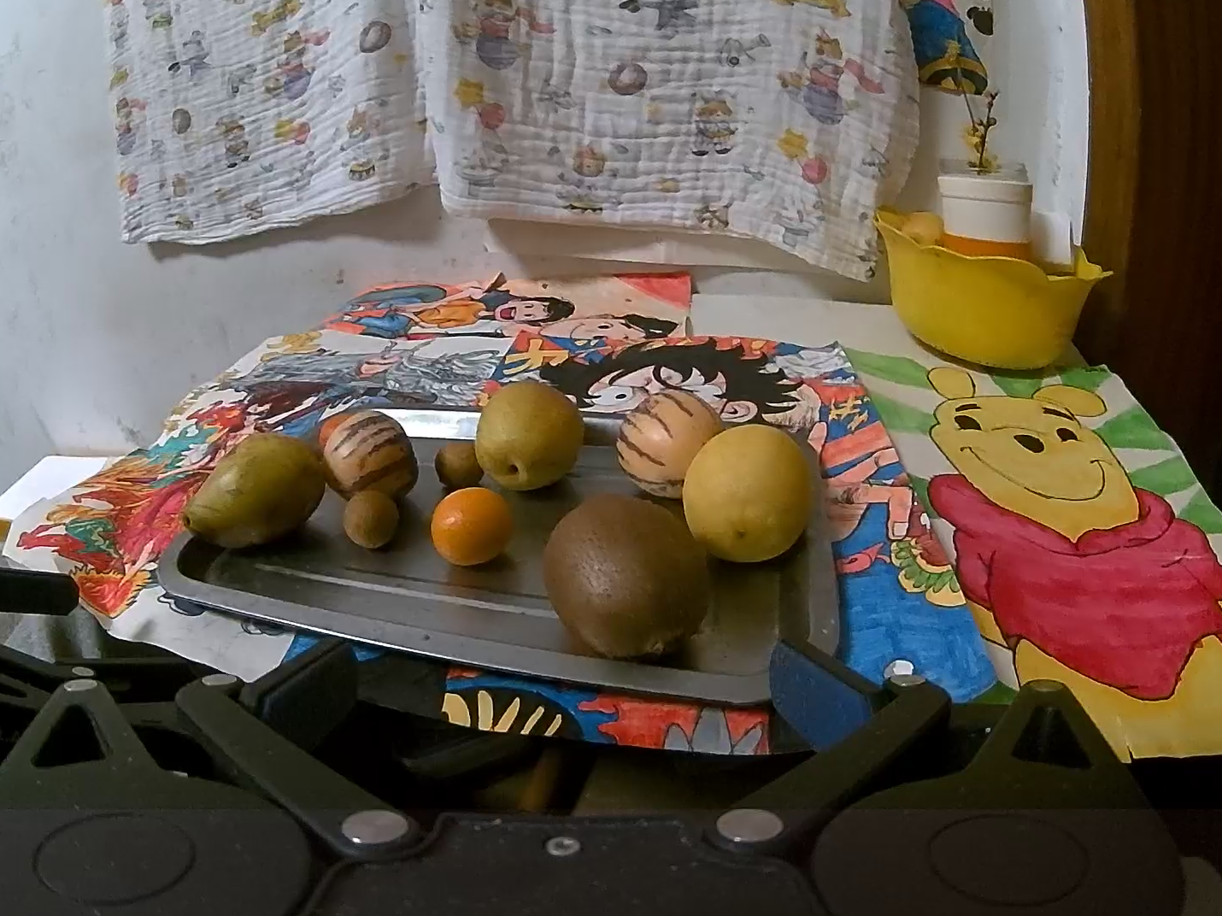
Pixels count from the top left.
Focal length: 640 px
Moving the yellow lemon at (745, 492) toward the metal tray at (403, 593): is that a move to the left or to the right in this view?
left

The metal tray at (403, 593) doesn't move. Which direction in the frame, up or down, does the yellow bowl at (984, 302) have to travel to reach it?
down

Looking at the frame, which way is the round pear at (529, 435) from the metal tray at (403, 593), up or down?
up

